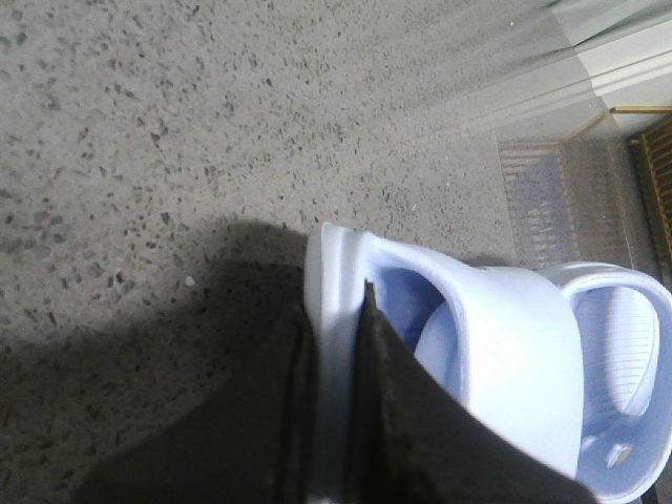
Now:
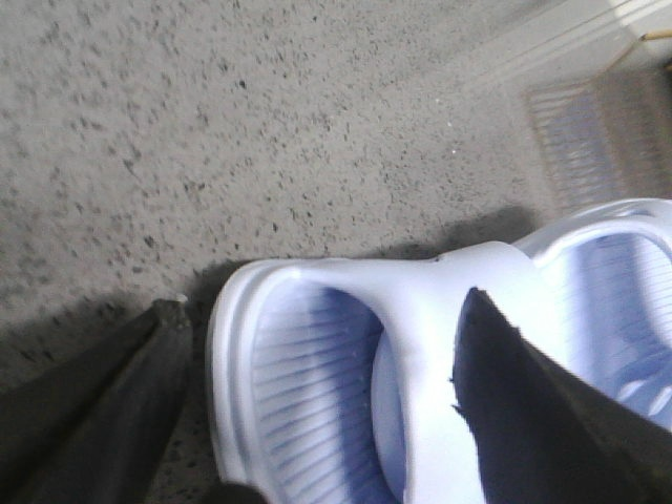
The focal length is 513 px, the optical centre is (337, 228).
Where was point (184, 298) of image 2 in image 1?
[192, 282]
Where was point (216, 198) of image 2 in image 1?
[233, 188]
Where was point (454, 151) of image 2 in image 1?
[448, 184]
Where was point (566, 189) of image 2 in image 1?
[540, 238]
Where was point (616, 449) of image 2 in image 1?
on the gripper
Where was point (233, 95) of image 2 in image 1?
[259, 90]
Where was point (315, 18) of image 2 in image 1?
[339, 33]
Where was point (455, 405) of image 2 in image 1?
hidden
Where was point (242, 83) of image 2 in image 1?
[268, 81]
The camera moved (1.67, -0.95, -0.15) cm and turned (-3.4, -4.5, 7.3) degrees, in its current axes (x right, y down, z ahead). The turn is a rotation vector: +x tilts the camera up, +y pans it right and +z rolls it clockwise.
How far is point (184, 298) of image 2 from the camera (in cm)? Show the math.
In image 1: (192, 282)
Lens distortion: small
Corrected for the turn = (192, 282) rotated by (3.4, 4.5, -7.3) degrees = (241, 266)
Parallax in x = 241 - 184 = 57 px
Pixels from centre = 241 - 337 = -96 px
Depth = (focal length * move right - pixels from centre * move ahead) / parallax = (513 * 1.67 - (-96) * (-0.15)) / 57 = (856.71 - 14.4) / 57 = 842.31 / 57 = 14.8 cm
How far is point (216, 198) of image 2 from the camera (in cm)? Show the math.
In image 1: (233, 188)
Lens distortion: small
Corrected for the turn = (233, 188) rotated by (3.4, 4.5, -7.3) degrees = (268, 169)
Parallax in x = 268 - 216 = 52 px
Pixels from centre = 268 - 337 = -69 px
Depth = (focal length * move right - pixels from centre * move ahead) / parallax = (513 * 1.67 - (-69) * (-0.15)) / 52 = (856.71 - 10.35) / 52 = 846.36 / 52 = 16.3 cm
